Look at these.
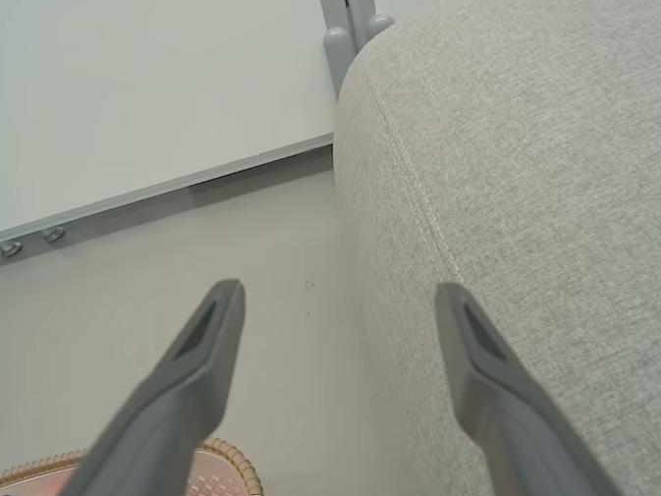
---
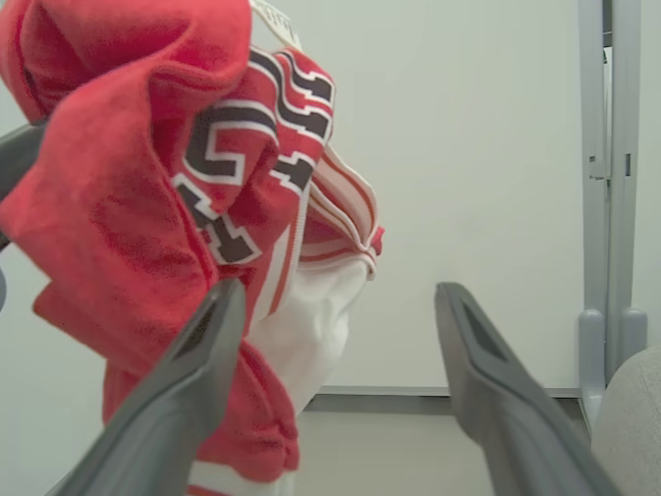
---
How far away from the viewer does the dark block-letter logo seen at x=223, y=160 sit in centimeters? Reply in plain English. Maybe 12 cm.
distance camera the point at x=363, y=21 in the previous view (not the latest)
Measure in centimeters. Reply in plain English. About 69 cm.
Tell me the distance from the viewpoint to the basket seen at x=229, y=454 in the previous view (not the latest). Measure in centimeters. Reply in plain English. 35 cm.
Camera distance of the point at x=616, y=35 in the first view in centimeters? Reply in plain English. The depth is 25 cm.
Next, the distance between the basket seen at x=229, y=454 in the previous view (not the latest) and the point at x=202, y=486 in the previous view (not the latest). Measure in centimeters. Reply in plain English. About 8 cm apart.
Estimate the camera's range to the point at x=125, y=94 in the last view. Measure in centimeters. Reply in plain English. Somewhere near 11 cm.
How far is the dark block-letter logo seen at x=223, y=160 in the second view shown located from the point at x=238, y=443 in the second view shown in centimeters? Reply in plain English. Somewhere around 7 cm.
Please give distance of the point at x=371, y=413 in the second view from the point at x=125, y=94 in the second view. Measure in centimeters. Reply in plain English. Approximately 101 cm.
